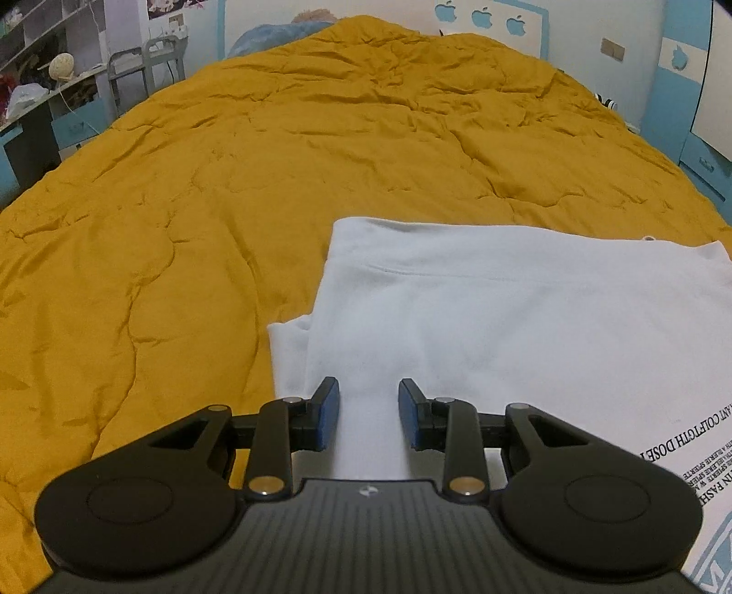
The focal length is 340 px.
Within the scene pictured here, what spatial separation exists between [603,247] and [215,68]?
3.424ft

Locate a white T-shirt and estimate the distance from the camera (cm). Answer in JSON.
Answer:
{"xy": [525, 329], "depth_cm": 17.5}

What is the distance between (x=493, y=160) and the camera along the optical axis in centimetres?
39.3

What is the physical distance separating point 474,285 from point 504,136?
0.415 meters

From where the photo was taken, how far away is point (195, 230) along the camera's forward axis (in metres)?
0.270

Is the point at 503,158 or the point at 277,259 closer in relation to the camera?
the point at 277,259

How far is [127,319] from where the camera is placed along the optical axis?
19.4cm

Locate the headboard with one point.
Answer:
[484,18]

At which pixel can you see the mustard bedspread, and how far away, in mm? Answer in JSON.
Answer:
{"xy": [192, 205], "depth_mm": 303}

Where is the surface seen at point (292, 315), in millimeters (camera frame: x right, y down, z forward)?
(-46, 8, 202)

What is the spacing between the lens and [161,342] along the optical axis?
182mm

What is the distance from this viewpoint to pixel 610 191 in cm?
36.8

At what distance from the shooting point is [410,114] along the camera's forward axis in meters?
0.551

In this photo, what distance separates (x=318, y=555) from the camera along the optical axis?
45mm

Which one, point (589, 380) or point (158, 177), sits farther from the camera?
point (158, 177)

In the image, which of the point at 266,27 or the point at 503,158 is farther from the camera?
the point at 266,27

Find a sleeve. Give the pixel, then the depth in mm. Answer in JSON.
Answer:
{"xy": [287, 347], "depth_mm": 175}

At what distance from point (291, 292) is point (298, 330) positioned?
0.042 metres

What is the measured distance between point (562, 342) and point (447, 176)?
9.97 inches

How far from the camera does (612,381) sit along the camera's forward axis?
15.3 cm

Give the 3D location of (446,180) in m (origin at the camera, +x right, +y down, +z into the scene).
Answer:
(0.086, -0.136, 0.353)
